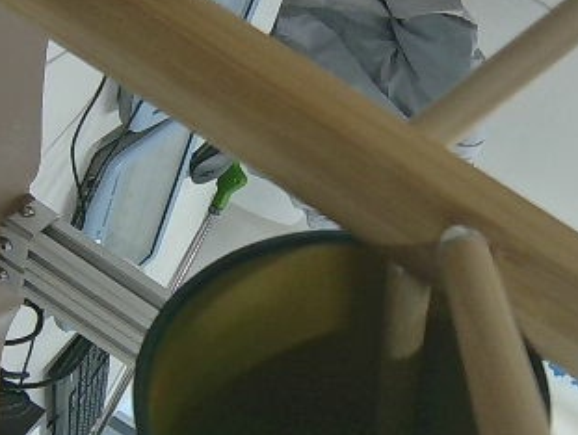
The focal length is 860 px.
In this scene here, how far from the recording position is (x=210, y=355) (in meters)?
0.181

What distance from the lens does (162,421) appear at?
0.171 metres

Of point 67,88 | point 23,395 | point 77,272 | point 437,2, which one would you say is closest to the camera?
point 77,272

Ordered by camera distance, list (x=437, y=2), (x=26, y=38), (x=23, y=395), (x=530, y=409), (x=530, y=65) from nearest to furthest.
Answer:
(x=530, y=409) → (x=530, y=65) → (x=26, y=38) → (x=23, y=395) → (x=437, y=2)

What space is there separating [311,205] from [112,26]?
49 mm

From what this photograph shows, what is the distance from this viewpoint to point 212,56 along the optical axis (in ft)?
0.521

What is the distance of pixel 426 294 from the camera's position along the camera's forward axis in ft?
0.546

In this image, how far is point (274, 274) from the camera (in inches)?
6.95

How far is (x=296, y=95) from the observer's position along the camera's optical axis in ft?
0.513

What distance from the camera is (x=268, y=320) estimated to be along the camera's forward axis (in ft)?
0.603

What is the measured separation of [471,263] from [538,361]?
27 mm

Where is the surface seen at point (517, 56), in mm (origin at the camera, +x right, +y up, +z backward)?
(46, 33, -175)

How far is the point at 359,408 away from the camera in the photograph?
0.202 metres

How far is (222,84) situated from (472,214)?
5.1 centimetres

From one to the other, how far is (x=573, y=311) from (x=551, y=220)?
17 mm

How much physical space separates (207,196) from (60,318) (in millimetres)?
916

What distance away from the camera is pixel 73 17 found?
16.3 cm

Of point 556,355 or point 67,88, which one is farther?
point 67,88

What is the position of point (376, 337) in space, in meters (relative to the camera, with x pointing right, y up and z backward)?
(0.019, -0.026, -0.189)

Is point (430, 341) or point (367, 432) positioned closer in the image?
point (430, 341)

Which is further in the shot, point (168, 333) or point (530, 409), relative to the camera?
point (168, 333)

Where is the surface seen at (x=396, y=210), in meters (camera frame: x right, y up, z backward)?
(0.019, 0.001, -0.153)

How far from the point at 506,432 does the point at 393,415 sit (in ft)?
0.253
